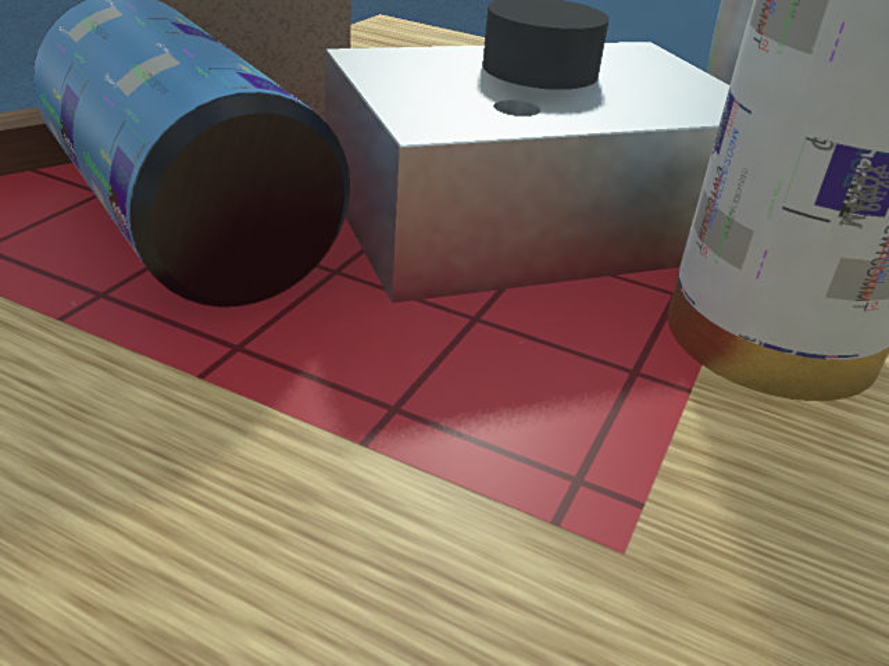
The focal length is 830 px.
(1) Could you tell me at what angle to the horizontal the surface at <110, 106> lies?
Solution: 51 degrees
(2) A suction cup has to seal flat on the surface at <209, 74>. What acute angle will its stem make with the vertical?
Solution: 3 degrees
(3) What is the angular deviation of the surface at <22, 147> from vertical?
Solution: 0 degrees
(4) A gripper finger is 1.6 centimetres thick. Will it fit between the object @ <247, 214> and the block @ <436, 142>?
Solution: No
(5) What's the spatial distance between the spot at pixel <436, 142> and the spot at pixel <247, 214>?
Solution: 5.8 centimetres
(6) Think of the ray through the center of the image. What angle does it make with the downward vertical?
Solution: 56 degrees
